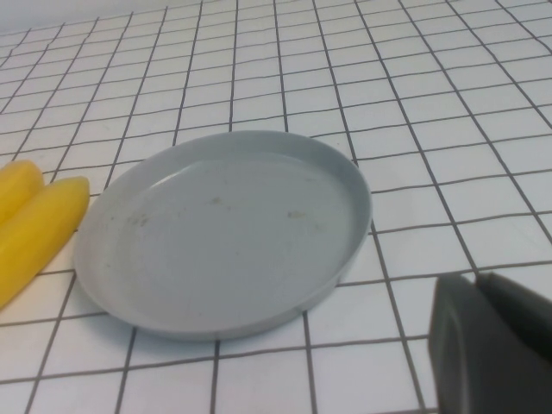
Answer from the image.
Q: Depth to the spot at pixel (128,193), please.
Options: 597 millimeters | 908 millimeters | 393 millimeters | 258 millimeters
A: 393 millimeters
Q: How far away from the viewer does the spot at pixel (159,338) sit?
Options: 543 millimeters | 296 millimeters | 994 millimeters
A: 296 millimeters
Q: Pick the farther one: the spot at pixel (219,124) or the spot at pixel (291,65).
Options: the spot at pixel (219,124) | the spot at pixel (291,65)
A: the spot at pixel (291,65)
